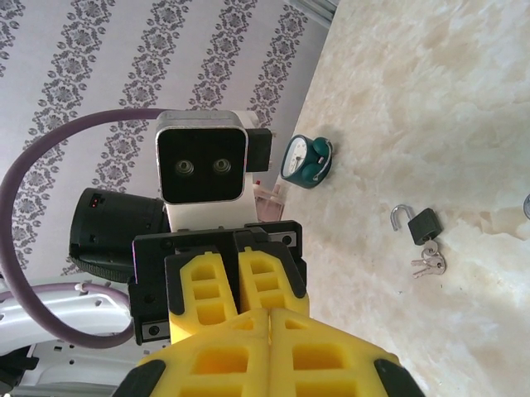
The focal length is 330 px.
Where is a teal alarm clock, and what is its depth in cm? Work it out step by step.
Location: (306, 165)
Edge pixels: (299, 185), (315, 139)
Size in the image = sqrt((315 - 299)**2 + (185 - 139)**2) = 49 px
Physical size ~ 8.4 cm
Distance = focal length * physical size / size in the image = 330 * 8.4 / 49 = 56.6 cm
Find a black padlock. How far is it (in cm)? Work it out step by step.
Location: (424, 227)
Edge pixels: (411, 233), (438, 219)
Size in the image = sqrt((438 - 411)**2 + (233 - 219)**2) = 30 px
Physical size ~ 3.1 cm
Distance = focal length * physical size / size in the image = 330 * 3.1 / 30 = 34.1 cm
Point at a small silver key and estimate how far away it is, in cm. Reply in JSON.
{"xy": [433, 265], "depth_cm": 32.9}
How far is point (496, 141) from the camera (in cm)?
31.1
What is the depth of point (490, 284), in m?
0.278
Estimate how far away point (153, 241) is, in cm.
16.8
